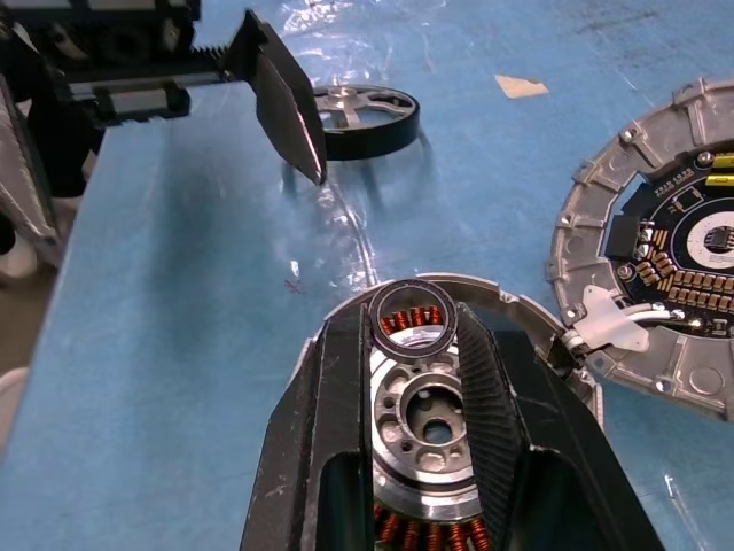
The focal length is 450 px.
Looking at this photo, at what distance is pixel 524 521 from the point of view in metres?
0.067

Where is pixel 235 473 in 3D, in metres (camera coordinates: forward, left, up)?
(0.164, 0.045, -0.070)

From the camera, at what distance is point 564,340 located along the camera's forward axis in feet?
0.444

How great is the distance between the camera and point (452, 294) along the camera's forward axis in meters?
0.153

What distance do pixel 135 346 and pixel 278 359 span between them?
2.65 inches

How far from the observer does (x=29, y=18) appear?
0.138m

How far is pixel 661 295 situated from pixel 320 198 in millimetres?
166

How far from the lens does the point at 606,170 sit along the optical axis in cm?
14.3

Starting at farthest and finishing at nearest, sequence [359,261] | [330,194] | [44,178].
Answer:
[330,194] > [359,261] > [44,178]

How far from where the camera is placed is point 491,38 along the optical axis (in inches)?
12.69

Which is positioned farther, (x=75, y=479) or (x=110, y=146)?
(x=110, y=146)

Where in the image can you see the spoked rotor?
(364, 118)

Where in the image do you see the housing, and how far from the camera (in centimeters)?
(427,428), 14.3 centimeters

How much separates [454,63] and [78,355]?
0.927ft

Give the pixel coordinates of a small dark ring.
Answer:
[413, 342]

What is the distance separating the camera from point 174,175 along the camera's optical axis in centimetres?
27.4

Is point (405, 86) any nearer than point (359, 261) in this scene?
No

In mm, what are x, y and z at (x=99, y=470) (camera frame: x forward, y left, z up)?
(171, 99, -72)

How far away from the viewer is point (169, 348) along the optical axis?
0.199 meters

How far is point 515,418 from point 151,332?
18.2cm
